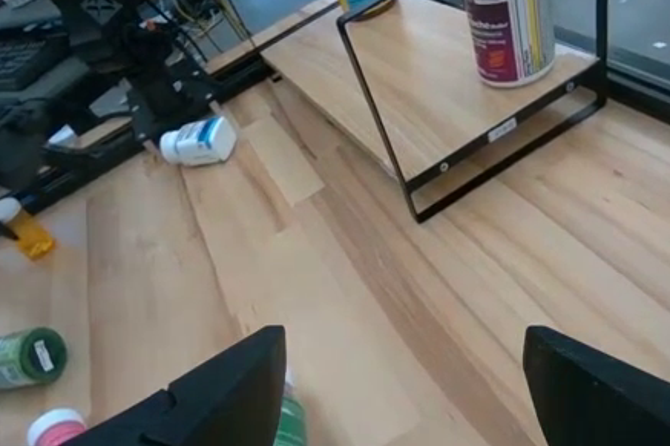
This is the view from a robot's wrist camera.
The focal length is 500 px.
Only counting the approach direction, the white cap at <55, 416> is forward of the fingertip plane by 8 inches.
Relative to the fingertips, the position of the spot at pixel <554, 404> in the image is lower.
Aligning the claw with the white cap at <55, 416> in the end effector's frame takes 10 inches to the left and 7 inches down.
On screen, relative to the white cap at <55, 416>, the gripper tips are higher.
